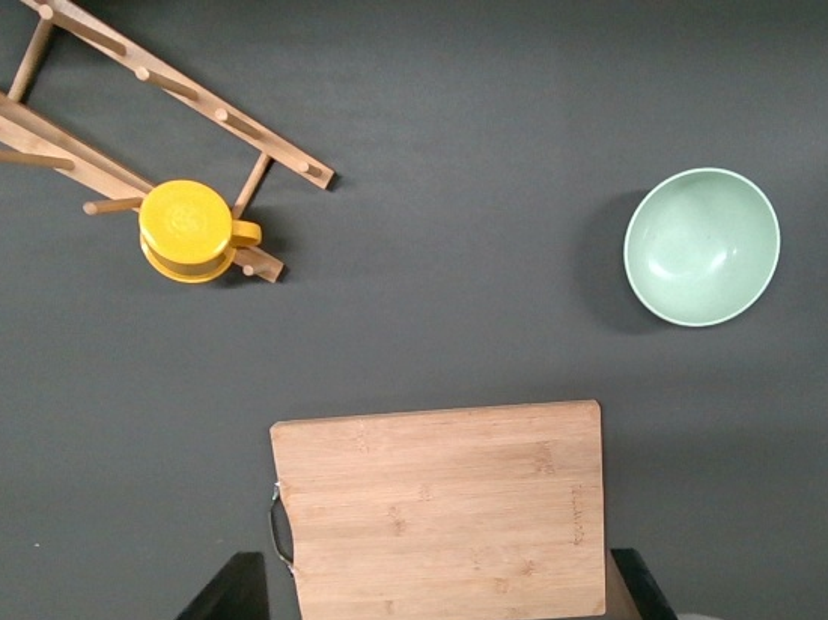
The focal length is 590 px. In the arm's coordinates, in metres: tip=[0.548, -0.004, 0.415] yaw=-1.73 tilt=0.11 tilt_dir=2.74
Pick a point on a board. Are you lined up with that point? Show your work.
Board: pixel (441, 510)
Going straight down, the gripper lands at: (475, 349)
Gap right in the image: about -0.038 m
Gap up in the image: about -0.166 m
Image right, in the arm's axes = (cos(yaw), sin(yaw)) = (cos(-1.73), sin(-1.73)) = (-0.159, -0.987)
Image up, in the arm's axes = (-sin(yaw), cos(yaw)) = (0.987, -0.159)
Move = gap right * image right + gap up * image up = -0.038 * (-0.159, -0.987) + (-0.166) * (0.987, -0.159) = (-0.158, 0.064) m
Target = tip + move = (0.548, -0.004) + (-0.158, 0.064) = (0.390, 0.060) m
Length of the move = sqrt((-0.158)^2 + 0.064^2) = 0.170 m
Lined up (within 0.02 m)? 0.170 >= 0.02, so no
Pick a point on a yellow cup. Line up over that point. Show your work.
Yellow cup: pixel (194, 230)
Going straight down, the gripper lands at: (475, 349)
Gap right in the image: about -0.215 m
Gap up in the image: about 0.115 m
Image right, in the arm's axes = (cos(yaw), sin(yaw)) = (cos(-1.73), sin(-1.73)) = (-0.159, -0.987)
Image up, in the arm's axes = (-sin(yaw), cos(yaw)) = (0.987, -0.159)
Move = gap right * image right + gap up * image up = -0.215 * (-0.159, -0.987) + 0.115 * (0.987, -0.159) = (0.148, 0.194) m
Target = tip + move = (0.548, -0.004) + (0.148, 0.194) = (0.696, 0.190) m
Length of the move = sqrt(0.148^2 + 0.194^2) = 0.244 m
Lined up to begin with (within 0.02 m)? 0.244 >= 0.02, so no
